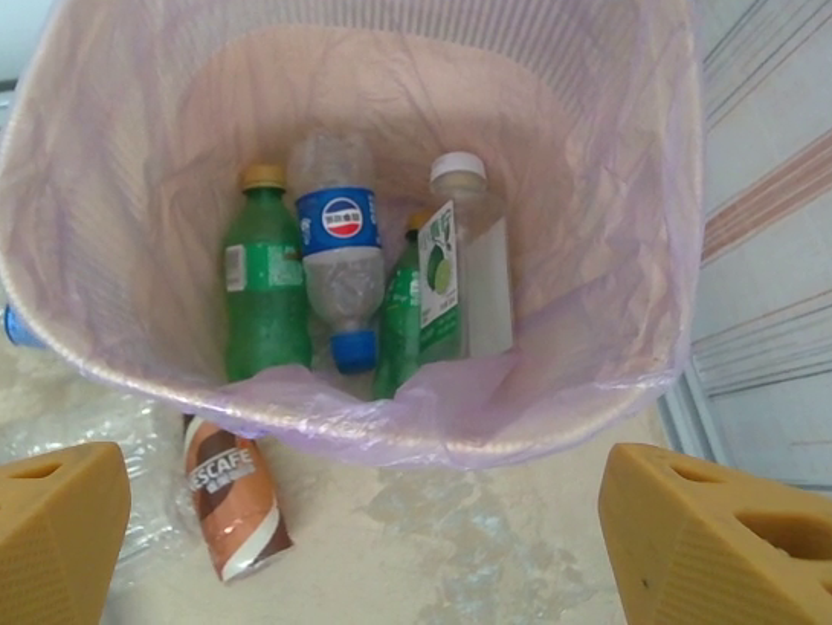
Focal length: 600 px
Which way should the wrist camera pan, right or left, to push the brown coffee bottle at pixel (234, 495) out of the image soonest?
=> right
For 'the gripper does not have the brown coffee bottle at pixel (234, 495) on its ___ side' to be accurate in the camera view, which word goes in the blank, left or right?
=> right
